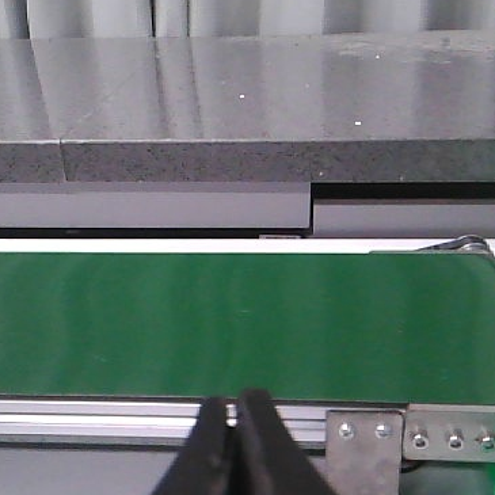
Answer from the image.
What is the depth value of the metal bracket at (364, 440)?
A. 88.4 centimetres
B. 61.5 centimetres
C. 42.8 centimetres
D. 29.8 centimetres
D. 29.8 centimetres
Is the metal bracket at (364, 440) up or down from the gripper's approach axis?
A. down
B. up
A. down
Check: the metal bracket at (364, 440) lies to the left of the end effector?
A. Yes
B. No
B. No
